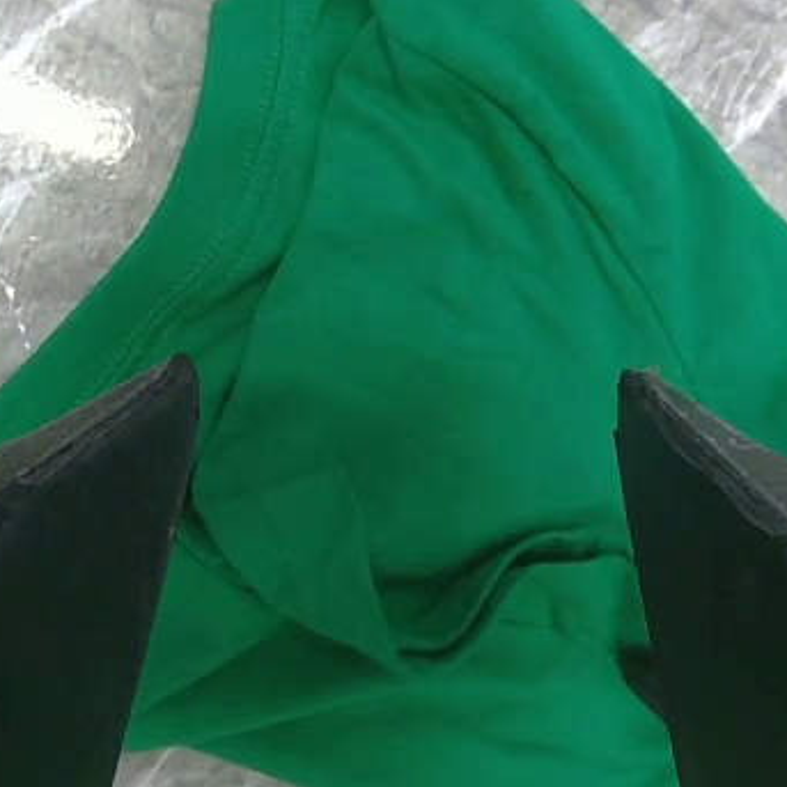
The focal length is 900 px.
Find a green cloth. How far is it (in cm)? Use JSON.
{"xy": [439, 214], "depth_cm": 24.4}
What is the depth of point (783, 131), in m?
0.301
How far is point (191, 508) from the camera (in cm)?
21.5
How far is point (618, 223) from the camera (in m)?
0.263
